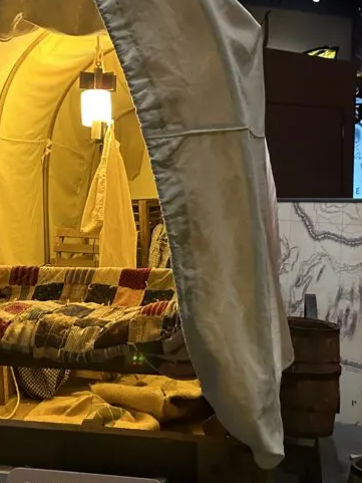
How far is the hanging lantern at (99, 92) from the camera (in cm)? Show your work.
Opposite edges: (97, 65), (97, 124)
Physical size: about 30.1 cm
Apparent size = 124 - 65 = 59 px
Focal length: about 730 px
Depth = focal length * physical size / apparent size = 730 * 30.1 / 59 = 372.4 cm
